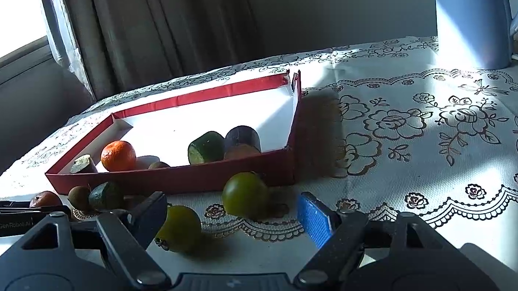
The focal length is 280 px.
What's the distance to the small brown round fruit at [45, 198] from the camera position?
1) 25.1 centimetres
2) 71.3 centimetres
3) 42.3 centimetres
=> 1
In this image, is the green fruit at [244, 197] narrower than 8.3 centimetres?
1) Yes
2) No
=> 1
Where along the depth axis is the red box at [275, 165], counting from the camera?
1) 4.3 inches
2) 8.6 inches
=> 2
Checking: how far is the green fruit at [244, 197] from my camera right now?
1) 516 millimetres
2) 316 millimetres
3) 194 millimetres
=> 3
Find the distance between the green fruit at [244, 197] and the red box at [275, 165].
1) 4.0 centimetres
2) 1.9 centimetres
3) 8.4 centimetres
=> 1
